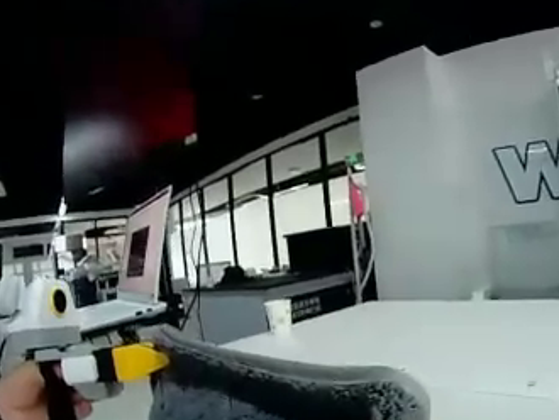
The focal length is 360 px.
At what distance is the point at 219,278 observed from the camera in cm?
347.4

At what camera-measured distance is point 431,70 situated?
8.549ft

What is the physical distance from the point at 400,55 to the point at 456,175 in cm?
118.9

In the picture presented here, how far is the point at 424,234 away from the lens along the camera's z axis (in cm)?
257.6

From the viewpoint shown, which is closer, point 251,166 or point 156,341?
point 156,341

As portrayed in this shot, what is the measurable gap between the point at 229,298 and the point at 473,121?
236.1cm

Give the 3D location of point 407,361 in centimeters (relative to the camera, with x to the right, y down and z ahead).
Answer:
(20.8, 25.4, 53.1)

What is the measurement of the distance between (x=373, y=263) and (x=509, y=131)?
1567mm

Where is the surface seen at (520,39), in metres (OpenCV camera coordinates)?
(1.797, -1.514, 2.203)

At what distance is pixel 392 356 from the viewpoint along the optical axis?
56.9 cm

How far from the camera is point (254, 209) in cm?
537.3

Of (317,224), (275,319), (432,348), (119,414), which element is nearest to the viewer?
(119,414)

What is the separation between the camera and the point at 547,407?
0.260 meters

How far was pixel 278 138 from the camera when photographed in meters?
4.940

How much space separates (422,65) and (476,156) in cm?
88.9

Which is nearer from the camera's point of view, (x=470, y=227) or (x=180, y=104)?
(x=180, y=104)

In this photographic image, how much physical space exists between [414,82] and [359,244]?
1433 mm

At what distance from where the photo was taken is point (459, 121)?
261.0 centimetres

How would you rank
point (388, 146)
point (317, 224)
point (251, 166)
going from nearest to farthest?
point (388, 146), point (317, 224), point (251, 166)

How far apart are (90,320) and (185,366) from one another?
0.543m

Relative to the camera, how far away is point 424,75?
261.1cm

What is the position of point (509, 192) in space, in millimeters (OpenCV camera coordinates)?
(1706, -191, 2310)
